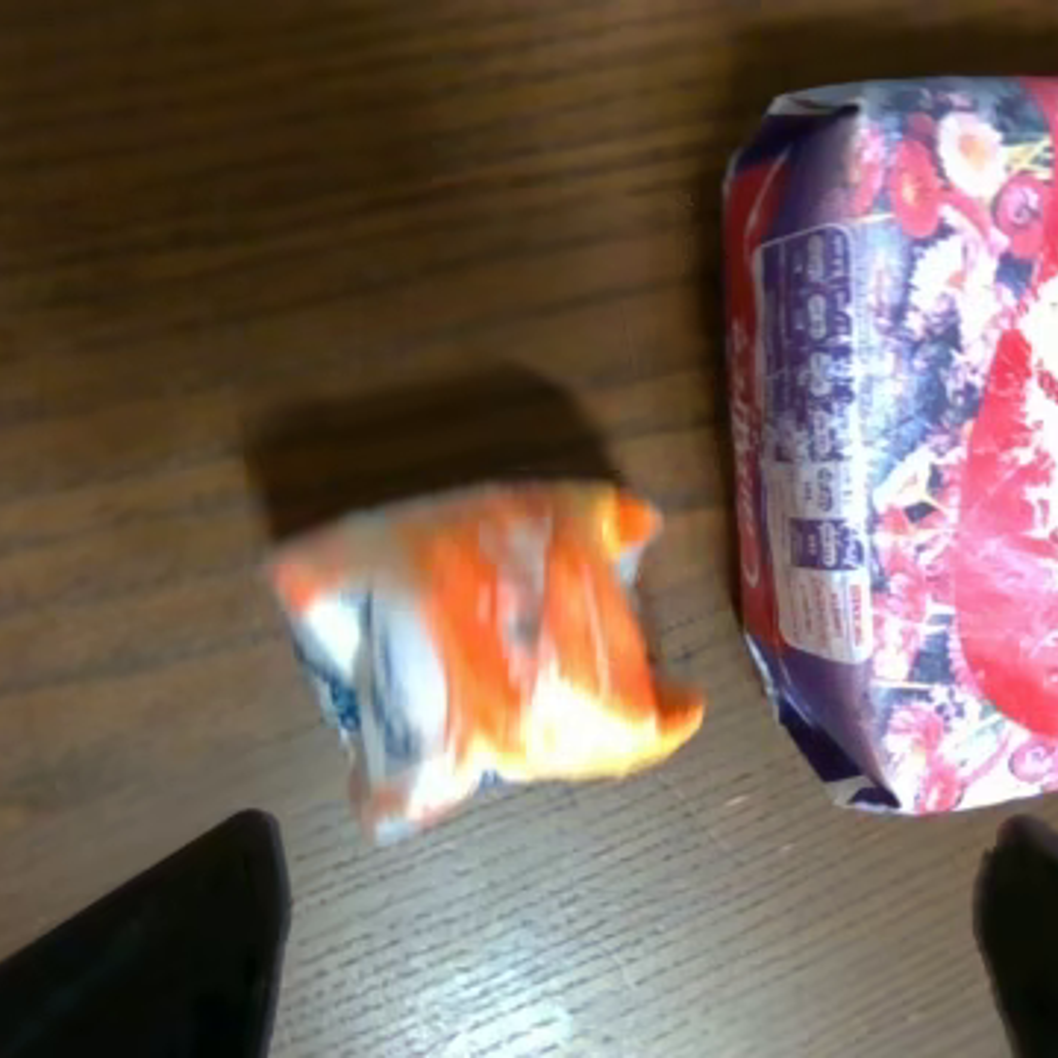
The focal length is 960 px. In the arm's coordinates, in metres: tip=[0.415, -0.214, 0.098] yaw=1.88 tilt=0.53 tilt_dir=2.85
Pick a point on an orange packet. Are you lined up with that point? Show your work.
Orange packet: at (454, 592)
Going straight down, the gripper lands at: (493, 721)
Offset right in the image ≈ -0.007 m
Offset up in the image ≈ 0.022 m
Image right, in the arm's axes = (cos(yaw), sin(yaw)) = (cos(1.88), sin(1.88)) = (-0.304, 0.953)
Image up, in the arm's axes = (-sin(yaw), cos(yaw)) = (-0.953, -0.304)
Move = offset right · image right + offset up · image up = -0.007 · (-0.304, 0.953) + 0.022 · (-0.953, -0.304) = (-0.019, -0.013) m
New position = tip + move = (0.415, -0.214) + (-0.019, -0.013) = (0.396, -0.227) m
Length of the move = √((-0.019)² + (-0.013)²) = 0.023 m
Lined up (within 0.02 m)? 0.023 ≥ 0.02, so no
